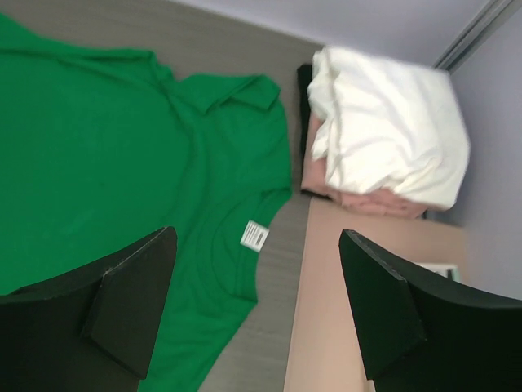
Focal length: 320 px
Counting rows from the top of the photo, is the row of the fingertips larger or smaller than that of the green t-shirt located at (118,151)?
larger
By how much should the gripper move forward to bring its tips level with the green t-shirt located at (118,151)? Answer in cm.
around 25.2 centimeters
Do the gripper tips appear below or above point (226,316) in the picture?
above
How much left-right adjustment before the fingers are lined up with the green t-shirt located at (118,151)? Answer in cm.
left 20.0 centimeters
